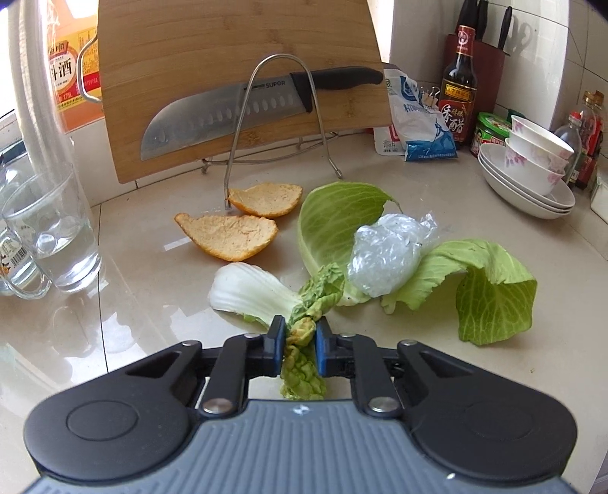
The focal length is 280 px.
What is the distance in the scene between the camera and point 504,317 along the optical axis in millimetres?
164

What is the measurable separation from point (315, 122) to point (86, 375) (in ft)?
1.089

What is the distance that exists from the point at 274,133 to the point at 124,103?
0.161m

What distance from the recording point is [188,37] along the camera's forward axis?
204 millimetres

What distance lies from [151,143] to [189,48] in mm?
106

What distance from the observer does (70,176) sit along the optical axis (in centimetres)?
16.1

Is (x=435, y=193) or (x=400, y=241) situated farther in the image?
(x=435, y=193)

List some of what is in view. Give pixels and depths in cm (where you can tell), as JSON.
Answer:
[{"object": "cutting board", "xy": [236, 76], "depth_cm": 24.2}, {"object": "water glass", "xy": [53, 228]}, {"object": "crumpled clear plastic wrap", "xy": [388, 258]}, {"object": "knife", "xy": [228, 118], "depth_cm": 25.0}, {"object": "crinkled napa cabbage leaf", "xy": [304, 304]}]

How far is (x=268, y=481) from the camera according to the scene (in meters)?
0.039

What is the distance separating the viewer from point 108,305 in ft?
0.633

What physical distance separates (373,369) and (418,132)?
15.84 inches

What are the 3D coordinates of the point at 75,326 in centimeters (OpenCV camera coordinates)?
(-18.7, 5.8, 17.5)

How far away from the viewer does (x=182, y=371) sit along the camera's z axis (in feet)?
0.241

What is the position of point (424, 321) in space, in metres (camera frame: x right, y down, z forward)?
(0.092, 0.049, 0.194)

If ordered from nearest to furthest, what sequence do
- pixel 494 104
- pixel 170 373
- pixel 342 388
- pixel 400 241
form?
pixel 170 373 → pixel 342 388 → pixel 400 241 → pixel 494 104

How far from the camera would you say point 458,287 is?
0.211 meters

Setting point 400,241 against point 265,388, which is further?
point 400,241

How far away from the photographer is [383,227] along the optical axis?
189 millimetres
